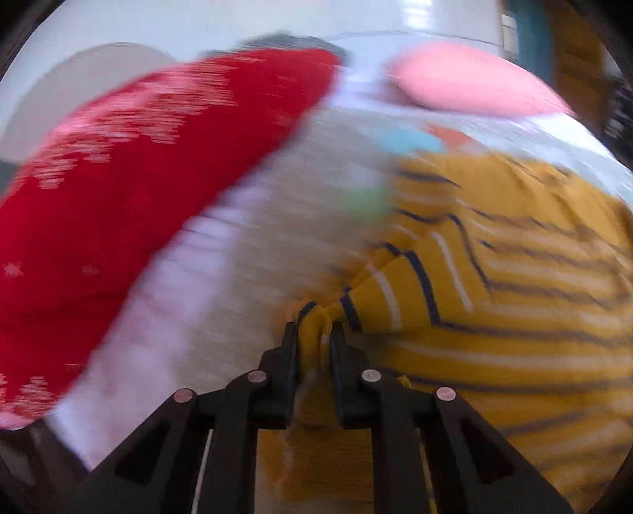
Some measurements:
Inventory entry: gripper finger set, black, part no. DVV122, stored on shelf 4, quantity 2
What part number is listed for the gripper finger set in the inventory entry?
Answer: DVV122
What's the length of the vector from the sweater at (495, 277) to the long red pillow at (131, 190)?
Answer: 13.9 inches.
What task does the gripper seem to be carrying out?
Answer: It seems to be picking up or handling a striped garment on a bed, perhaps to fold or tidy it.
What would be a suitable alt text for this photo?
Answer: A black two-fingered gripper holds a striped yellow garment on a bed with red and pink pillows.
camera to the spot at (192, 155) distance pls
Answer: 9.7 inches.
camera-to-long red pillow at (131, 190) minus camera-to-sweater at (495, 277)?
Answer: 2.5 inches.
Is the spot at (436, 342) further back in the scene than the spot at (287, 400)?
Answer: Yes.
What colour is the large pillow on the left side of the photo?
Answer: The large pillow on the left is red.
